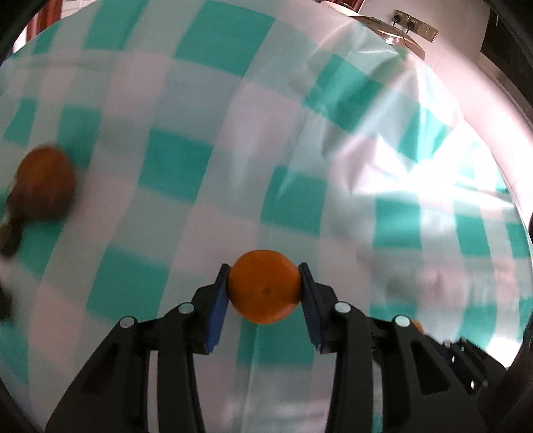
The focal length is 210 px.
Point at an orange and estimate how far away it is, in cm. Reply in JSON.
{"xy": [263, 280], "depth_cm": 9.7}
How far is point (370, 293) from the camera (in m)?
0.155
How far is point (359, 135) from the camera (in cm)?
14.6
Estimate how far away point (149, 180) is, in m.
0.143
